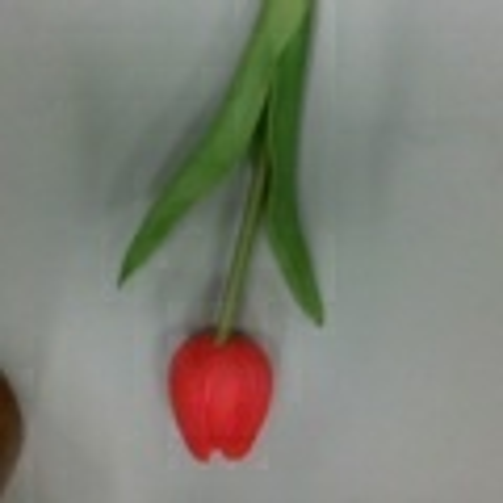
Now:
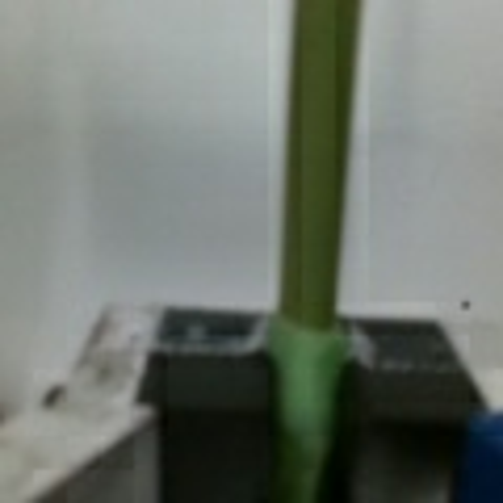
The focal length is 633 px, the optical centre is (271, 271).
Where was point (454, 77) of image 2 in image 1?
out of view
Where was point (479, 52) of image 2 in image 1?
out of view
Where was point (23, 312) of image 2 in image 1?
[44, 287]
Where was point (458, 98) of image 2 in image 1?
out of view
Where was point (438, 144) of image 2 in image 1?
out of view
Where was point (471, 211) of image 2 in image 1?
out of view
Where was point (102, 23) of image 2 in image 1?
out of view
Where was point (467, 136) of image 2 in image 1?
out of view
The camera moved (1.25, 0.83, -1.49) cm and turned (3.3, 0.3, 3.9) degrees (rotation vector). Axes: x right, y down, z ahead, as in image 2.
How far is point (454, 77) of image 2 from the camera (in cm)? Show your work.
Match in image 1: out of view, so can't triangulate
Depth: about 20.7 cm
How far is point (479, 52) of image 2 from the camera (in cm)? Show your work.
Match in image 1: out of view, so can't triangulate
Depth: about 20.5 cm
